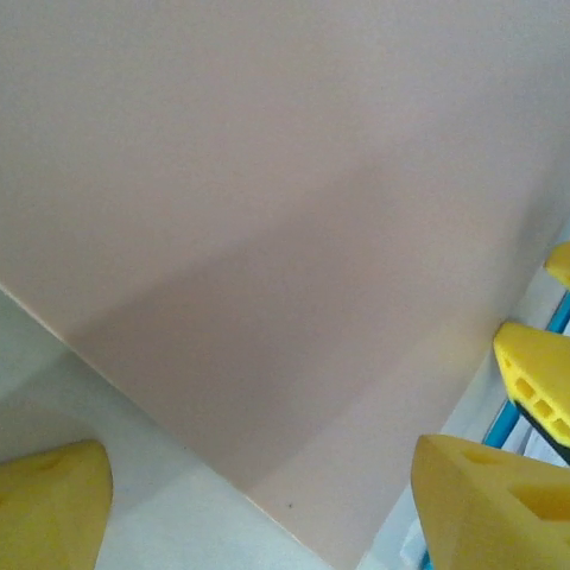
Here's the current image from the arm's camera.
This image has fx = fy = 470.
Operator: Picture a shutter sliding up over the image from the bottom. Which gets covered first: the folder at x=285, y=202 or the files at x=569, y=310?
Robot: the files
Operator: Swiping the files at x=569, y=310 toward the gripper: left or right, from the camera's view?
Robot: left
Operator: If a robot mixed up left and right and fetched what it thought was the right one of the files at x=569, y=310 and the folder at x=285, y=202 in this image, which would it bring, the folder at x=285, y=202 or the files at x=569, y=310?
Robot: the folder
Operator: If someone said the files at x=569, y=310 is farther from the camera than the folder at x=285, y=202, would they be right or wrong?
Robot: right
